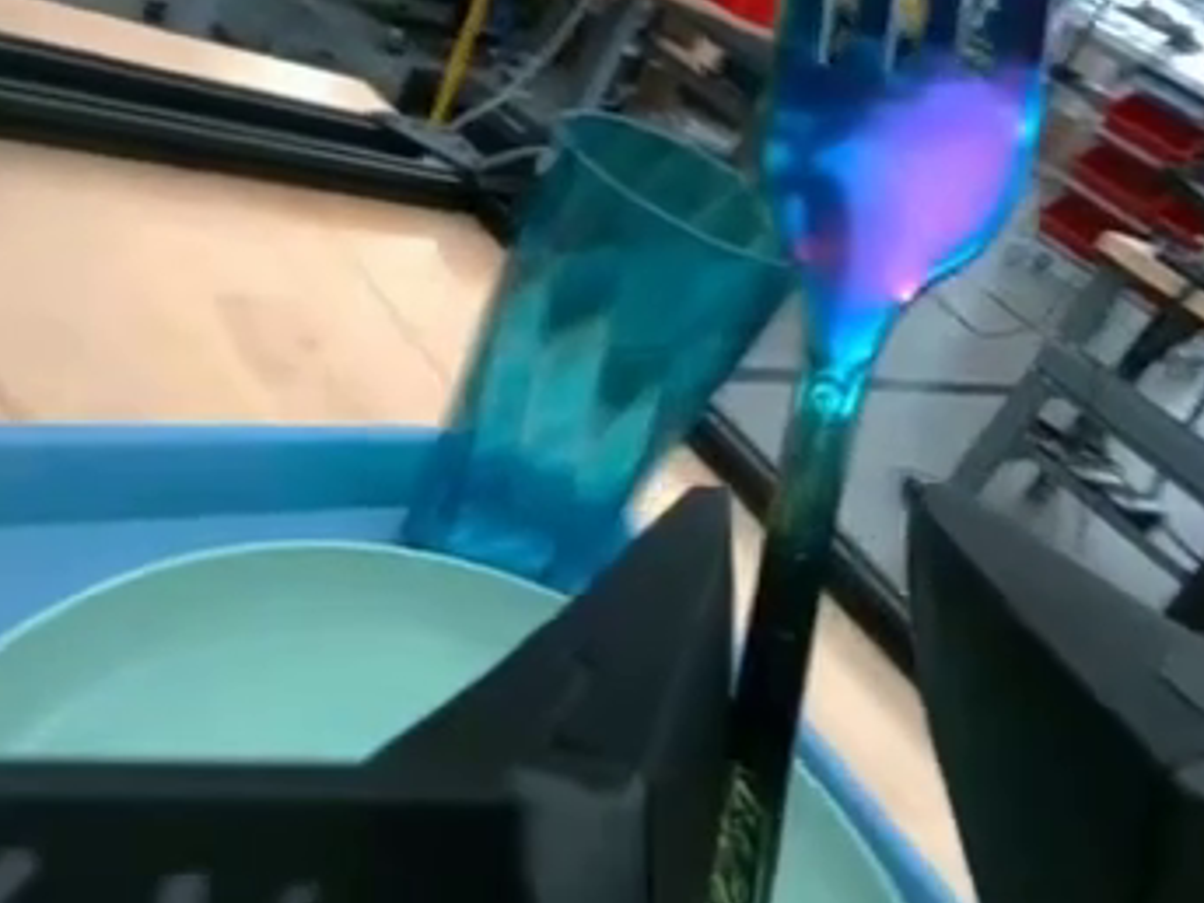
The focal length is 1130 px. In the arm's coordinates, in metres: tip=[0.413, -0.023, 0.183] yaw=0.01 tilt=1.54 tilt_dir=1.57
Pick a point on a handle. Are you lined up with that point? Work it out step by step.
Handle: pixel (792, 579)
Spot straight below the gripper: (818, 525)
Gap right in the picture ≈ -0.005 m
Gap up in the picture ≈ -0.014 m
Picture right, in the arm's axes = (cos(yaw), sin(yaw)) = (cos(0.01), sin(0.01)) = (1.000, 0.010)
Picture up, in the arm's axes = (-sin(yaw), cos(yaw)) = (-0.010, 1.000)
Move = gap right × picture right + gap up × picture up = -0.005 × (1.000, 0.010) + (-0.014) × (-0.010, 1.000) = (-0.005, -0.014) m
New position = tip + move = (0.413, -0.023) + (-0.005, -0.014) = (0.408, -0.037) m
Length of the move = √((-0.005)² + (-0.014)²) = 0.015 m
Lined up (within 0.02 m)? 0.015 < 0.02, so yes
